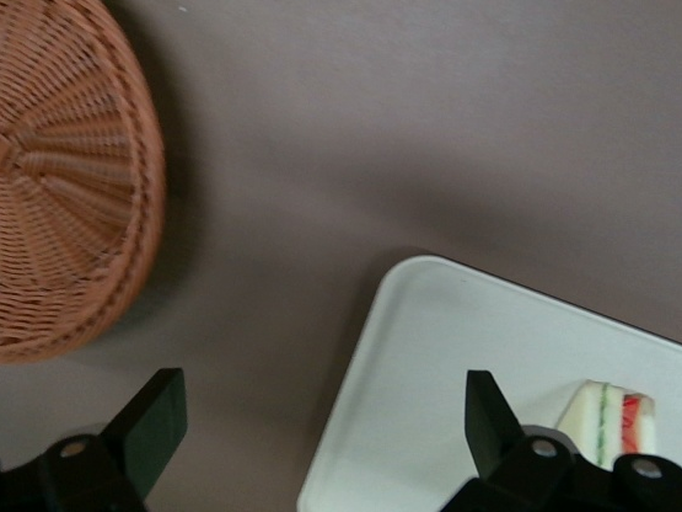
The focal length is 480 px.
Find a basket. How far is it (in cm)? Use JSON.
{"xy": [68, 158], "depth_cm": 32.9}
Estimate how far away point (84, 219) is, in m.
0.339
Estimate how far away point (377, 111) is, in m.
0.309
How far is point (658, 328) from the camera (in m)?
0.321
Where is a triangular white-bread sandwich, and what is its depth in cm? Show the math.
Position in the image: (608, 420)
Endpoints: (566, 412), (656, 442)
Size in the image = √((656 - 566)² + (442 - 412)²) = 95 px
True size ≈ 6.3 cm
Depth = focal length · true size / size in the image = 480 · 6.3 / 95 = 31.8 cm
